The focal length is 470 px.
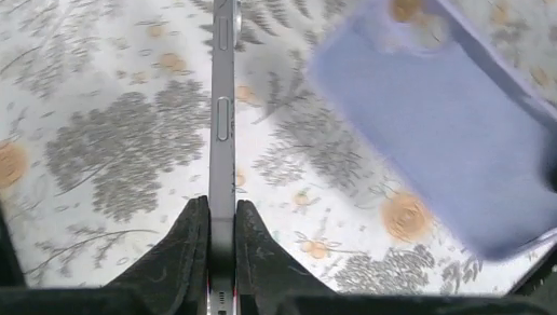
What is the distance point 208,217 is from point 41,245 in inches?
10.11

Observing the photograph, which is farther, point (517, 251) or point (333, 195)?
point (333, 195)

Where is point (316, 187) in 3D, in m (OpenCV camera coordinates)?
(0.028, 0.023, 0.364)

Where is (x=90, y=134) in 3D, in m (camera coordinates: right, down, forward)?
(-0.138, -0.017, 0.327)

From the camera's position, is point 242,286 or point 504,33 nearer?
point 242,286

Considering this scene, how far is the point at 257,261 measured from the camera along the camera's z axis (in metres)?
0.093

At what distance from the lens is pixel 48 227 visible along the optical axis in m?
0.322

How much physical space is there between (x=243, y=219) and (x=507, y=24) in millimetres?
359

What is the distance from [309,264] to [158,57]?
195 millimetres

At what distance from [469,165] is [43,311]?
24.3 cm

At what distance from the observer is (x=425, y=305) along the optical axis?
1.39 inches

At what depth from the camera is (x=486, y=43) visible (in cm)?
22.5

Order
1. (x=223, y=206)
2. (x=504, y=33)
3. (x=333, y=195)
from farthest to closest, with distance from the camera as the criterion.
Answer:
(x=504, y=33), (x=333, y=195), (x=223, y=206)

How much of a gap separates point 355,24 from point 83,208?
0.228 metres

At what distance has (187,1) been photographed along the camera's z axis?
0.339 meters

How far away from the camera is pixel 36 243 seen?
321 mm

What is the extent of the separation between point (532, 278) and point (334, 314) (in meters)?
0.436

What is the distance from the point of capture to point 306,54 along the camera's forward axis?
0.359 m

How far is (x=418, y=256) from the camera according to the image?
384 millimetres

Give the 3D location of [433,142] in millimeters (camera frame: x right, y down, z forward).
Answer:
(79, -8, 248)

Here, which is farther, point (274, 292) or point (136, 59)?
point (136, 59)

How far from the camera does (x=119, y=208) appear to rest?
0.333 m

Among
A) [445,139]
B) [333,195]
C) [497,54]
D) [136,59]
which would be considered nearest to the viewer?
[497,54]
